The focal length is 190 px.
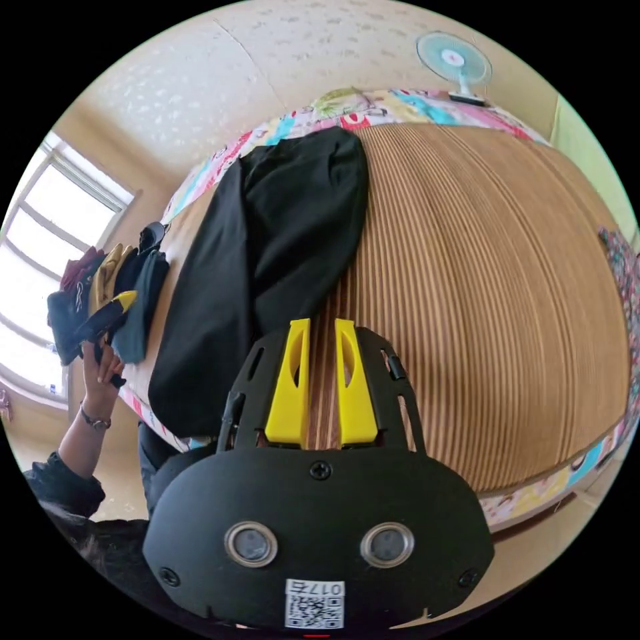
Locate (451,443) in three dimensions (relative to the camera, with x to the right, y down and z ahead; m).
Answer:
(0.133, 0.119, 0.141)

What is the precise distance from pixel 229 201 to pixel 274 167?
0.15 meters

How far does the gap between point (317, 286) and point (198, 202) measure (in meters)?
0.82

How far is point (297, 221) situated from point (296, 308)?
6.85 inches

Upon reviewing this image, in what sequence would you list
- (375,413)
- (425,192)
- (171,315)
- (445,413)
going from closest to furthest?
(375,413)
(445,413)
(425,192)
(171,315)

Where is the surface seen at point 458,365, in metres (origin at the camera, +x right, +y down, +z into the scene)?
(0.144, 0.040, 0.164)

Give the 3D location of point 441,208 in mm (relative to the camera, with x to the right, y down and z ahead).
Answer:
(186, -184, 222)

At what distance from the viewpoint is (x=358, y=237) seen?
0.824 ft

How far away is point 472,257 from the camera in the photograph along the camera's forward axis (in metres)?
0.19

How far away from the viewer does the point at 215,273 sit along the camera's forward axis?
0.33 metres

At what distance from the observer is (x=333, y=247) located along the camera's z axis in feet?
0.84

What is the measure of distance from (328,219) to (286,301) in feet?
0.49

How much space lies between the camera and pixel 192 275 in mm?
366

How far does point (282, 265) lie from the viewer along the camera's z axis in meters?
0.27

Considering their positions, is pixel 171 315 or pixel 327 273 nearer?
pixel 327 273

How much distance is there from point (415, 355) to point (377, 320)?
2.29 inches

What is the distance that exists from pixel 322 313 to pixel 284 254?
4.60 inches

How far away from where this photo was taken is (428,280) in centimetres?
20.1

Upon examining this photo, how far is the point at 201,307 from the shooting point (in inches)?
12.44

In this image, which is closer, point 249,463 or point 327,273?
point 249,463

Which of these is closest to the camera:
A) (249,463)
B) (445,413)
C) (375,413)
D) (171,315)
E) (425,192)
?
(249,463)

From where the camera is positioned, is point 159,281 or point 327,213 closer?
point 327,213

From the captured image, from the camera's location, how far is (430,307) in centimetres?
19.2
